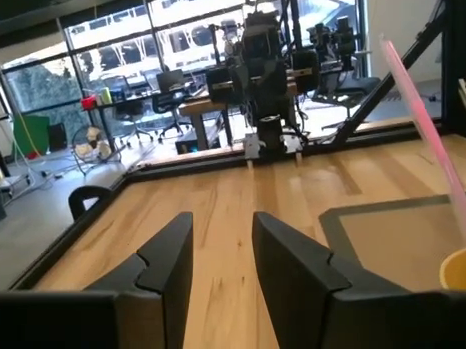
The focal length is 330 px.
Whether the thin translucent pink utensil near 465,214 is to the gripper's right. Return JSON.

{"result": true}

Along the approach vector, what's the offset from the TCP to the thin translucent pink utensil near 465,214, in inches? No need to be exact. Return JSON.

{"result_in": 3}

